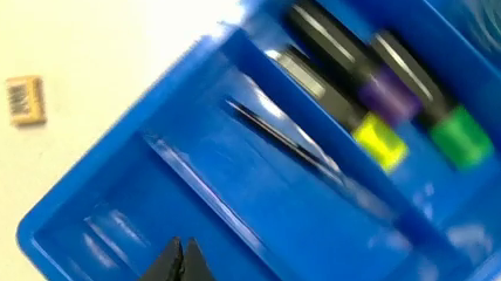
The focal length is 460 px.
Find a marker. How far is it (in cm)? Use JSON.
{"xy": [372, 134], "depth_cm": 29.6}
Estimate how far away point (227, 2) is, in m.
0.318
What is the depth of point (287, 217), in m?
0.321
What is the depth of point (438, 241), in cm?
27.6
